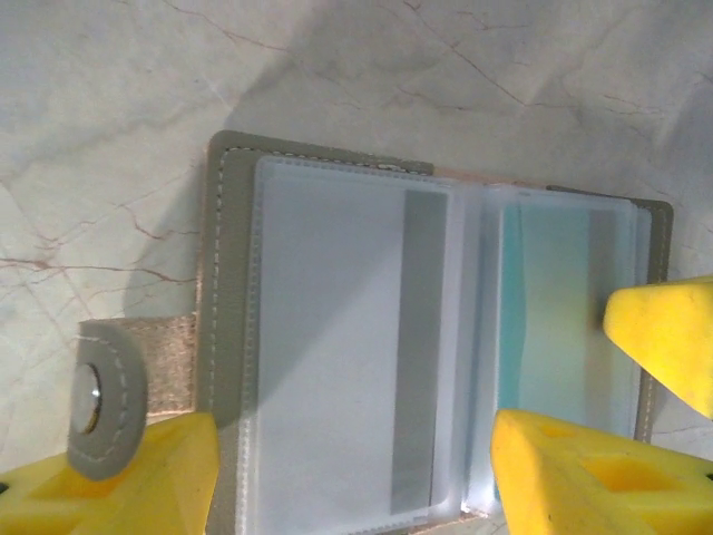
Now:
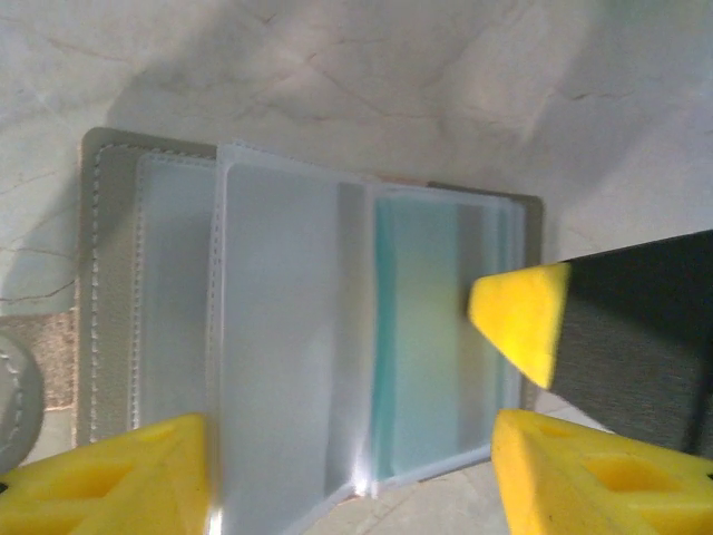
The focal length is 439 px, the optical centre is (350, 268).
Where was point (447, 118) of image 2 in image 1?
[586, 109]
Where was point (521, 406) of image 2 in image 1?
[650, 422]
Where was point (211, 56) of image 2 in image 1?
[362, 44]
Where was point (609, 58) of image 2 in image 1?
out of view
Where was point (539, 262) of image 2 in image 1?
[675, 266]
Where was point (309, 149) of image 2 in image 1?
[450, 140]
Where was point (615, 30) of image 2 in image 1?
out of view
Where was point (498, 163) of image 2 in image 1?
[636, 157]
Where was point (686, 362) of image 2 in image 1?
out of view
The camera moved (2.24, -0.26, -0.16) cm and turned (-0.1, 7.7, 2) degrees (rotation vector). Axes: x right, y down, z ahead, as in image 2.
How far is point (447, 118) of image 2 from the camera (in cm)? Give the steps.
Same point in image 1: (586, 109)
Lens distortion: small
Corrected for the turn = (586, 109) rotated by (0.1, -7.7, -2) degrees = (510, 111)
Disparity in x = 510 - 447 = 63 px
Pixels from centre = 510 - 350 = 160 px
Depth = (focal length * move right - pixels from centre * move ahead) / disparity = (439 * 2.24 - 160 * (-0.16)) / 63 = (983.36 - (-25.6)) / 63 = 1008.96 / 63 = 16.0 cm
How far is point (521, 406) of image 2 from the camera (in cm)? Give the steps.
Same point in image 1: (650, 422)
Lens distortion: small
Corrected for the turn = (650, 422) rotated by (0.1, -7.7, -2) degrees = (575, 401)
Disparity in x = 575 - 521 = 54 px
Pixels from centre = 575 - 350 = 225 px
Depth = (focal length * move right - pixels from centre * move ahead) / disparity = (439 * 2.24 - 225 * (-0.16)) / 54 = (983.36 - (-36)) / 54 = 1019.36 / 54 = 18.9 cm
